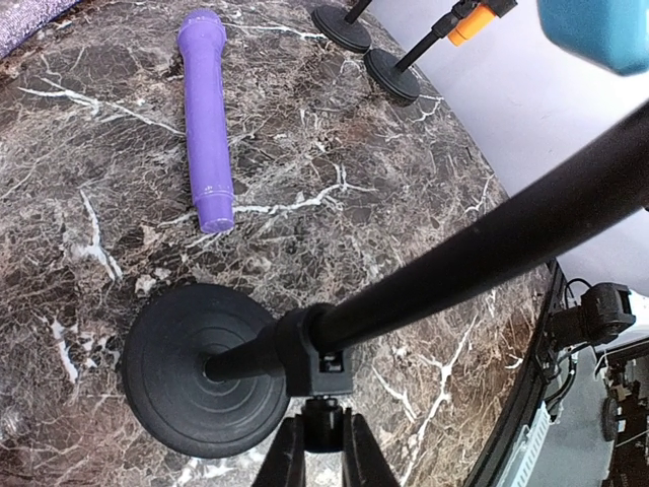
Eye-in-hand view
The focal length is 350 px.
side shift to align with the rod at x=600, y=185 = right: 3.4 centimeters
